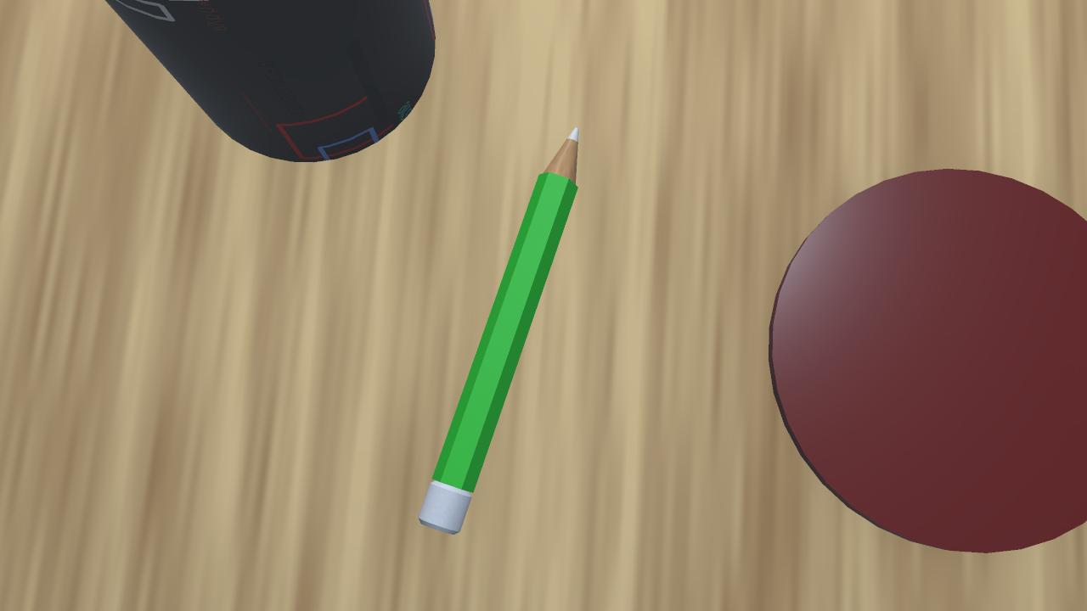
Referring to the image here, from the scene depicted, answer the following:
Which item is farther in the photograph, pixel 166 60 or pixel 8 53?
pixel 8 53

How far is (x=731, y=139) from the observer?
238 mm

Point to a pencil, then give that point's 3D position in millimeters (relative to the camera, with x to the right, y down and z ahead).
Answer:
[502,344], at (-9, 9, 219)

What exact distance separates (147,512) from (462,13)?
142 mm

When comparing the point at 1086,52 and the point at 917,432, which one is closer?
the point at 917,432

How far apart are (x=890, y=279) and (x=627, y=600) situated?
9.7cm

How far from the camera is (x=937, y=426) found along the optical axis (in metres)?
0.221

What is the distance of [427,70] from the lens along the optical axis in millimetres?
230

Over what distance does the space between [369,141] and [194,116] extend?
47 mm

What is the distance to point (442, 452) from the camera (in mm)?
218

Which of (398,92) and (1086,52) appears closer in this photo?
(398,92)

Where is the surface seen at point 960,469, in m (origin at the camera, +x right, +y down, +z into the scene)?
(0.095, 0.037, 0.219)

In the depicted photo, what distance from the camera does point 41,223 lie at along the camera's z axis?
23.4 cm

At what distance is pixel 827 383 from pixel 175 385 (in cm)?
15.2

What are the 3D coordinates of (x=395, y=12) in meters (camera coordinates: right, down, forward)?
(-0.030, -0.059, 0.192)

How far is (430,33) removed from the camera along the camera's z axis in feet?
0.741

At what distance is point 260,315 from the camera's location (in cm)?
23.0

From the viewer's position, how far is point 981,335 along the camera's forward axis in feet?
0.738
